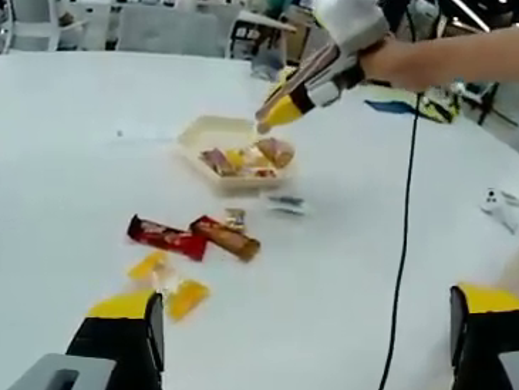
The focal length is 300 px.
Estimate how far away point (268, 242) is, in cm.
38.0
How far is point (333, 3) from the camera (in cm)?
29.5
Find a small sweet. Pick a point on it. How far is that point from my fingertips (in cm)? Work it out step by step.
Where the fingertips would meet: pixel (295, 269), depth ≈ 12.4 cm
Small sweet: pixel (231, 241), depth ≈ 34.8 cm
Ahead = object depth − fingertip depth = 34.8 − 12.4 = 22.4 cm
Right of the fingertips ≈ -8.2 cm
Down from the fingertips ≈ 5.7 cm
Distance = √(ahead² + right² + down²) = √(22.4² + (-8.2)² + 5.7²) = 24.5 cm
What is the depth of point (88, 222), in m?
0.296
